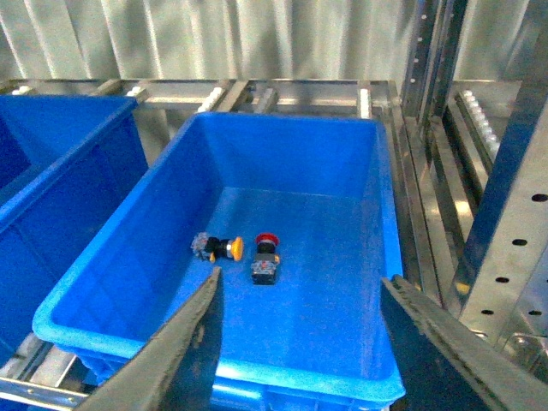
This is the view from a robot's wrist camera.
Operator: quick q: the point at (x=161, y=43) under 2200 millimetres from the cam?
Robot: Yes
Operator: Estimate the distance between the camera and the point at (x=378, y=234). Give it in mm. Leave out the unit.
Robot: 422
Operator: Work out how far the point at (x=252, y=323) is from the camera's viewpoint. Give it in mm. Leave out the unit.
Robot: 479
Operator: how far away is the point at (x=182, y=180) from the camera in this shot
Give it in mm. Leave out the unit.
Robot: 584
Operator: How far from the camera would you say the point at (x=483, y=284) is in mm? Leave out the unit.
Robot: 354
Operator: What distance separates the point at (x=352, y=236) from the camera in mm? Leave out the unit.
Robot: 614
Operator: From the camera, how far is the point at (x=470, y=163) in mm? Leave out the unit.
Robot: 761
